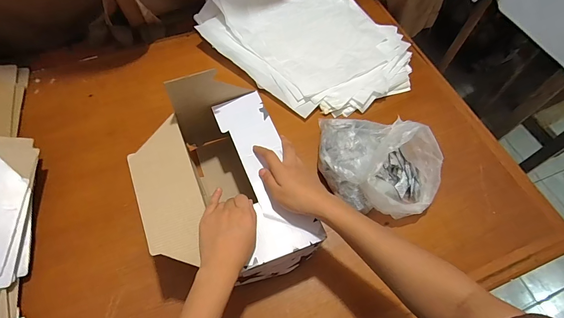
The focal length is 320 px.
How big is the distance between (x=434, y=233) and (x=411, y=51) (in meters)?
0.429

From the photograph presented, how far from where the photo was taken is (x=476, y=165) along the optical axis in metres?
0.621

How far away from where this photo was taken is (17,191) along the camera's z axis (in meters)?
0.522

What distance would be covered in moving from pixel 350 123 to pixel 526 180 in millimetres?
359

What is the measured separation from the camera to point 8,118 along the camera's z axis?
0.636 m

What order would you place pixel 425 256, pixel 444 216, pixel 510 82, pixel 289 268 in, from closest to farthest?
pixel 425 256, pixel 289 268, pixel 444 216, pixel 510 82

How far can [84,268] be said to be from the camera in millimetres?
527

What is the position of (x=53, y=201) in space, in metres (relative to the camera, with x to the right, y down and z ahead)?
(-0.415, 0.078, 0.572)

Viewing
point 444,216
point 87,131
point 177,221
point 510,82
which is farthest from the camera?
point 510,82

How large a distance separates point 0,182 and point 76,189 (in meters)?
0.107

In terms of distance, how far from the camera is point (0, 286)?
18.45 inches

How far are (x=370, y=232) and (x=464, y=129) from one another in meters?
0.425

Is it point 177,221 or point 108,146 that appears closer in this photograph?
point 177,221

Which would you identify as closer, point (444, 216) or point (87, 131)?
point (444, 216)

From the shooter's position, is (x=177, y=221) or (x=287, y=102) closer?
(x=177, y=221)

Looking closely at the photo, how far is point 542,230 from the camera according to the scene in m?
0.561

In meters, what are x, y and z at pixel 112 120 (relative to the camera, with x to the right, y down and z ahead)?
(-0.353, -0.081, 0.656)

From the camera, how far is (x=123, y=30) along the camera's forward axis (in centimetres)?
80.3

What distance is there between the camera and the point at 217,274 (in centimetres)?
37.0

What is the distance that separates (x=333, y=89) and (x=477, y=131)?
0.316 m

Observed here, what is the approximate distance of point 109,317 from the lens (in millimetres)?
496

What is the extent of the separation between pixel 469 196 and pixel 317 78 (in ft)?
1.268

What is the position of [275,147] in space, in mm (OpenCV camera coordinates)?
(-11, -18, 516)
